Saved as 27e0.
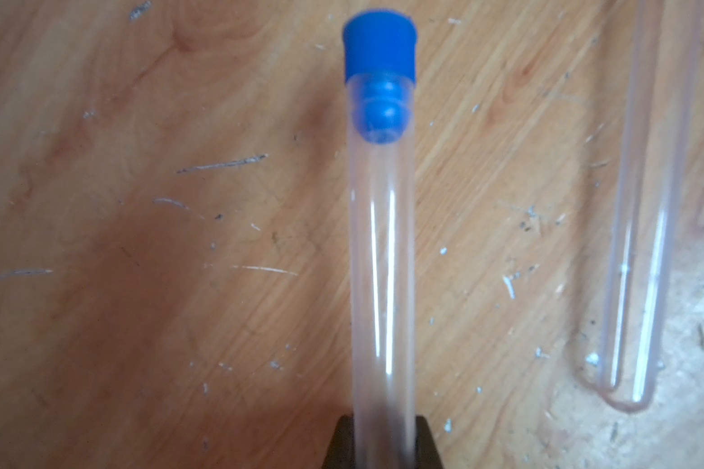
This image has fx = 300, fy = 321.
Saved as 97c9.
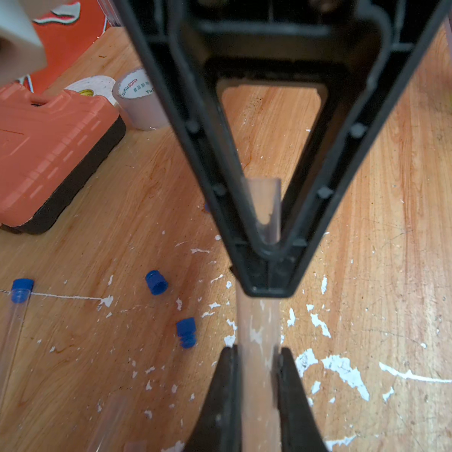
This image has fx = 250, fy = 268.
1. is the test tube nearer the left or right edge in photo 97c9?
left
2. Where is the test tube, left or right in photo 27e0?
right
